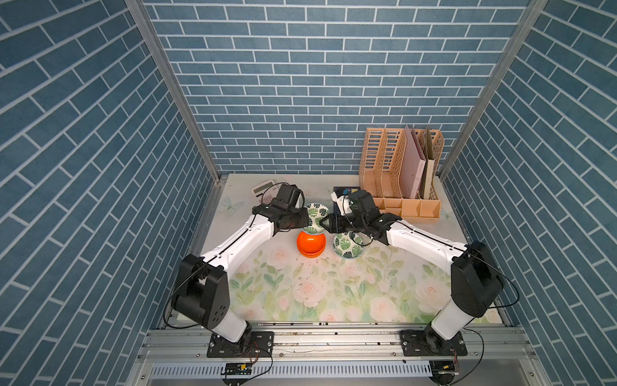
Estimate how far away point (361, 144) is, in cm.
112.4
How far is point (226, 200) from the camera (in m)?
1.139
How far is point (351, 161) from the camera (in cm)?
120.4
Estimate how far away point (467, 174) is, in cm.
107.2
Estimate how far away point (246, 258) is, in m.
0.533
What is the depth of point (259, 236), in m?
0.555
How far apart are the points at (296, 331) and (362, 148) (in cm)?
81.5
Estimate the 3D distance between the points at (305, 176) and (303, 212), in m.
0.485
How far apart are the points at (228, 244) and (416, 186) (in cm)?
76.5
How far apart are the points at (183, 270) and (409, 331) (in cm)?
68.7
